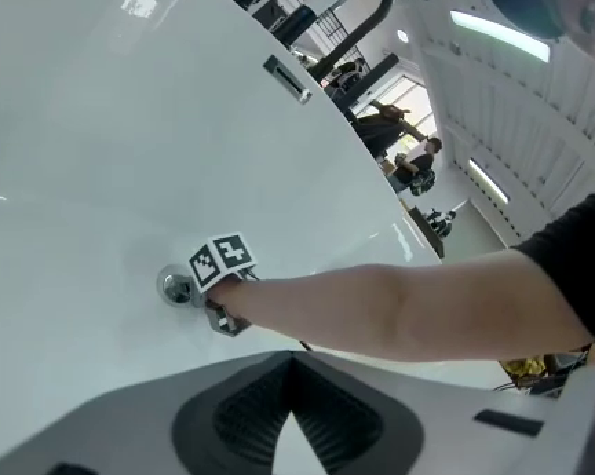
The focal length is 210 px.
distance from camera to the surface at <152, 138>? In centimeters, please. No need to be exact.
About 26 centimeters.
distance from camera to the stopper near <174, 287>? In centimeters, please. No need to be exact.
About 38 centimeters.
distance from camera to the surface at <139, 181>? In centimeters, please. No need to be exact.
About 29 centimeters.
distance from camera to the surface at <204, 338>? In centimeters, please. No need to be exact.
About 40 centimeters.
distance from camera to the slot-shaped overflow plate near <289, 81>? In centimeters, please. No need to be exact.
About 29 centimeters.
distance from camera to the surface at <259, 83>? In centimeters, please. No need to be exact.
About 28 centimeters.
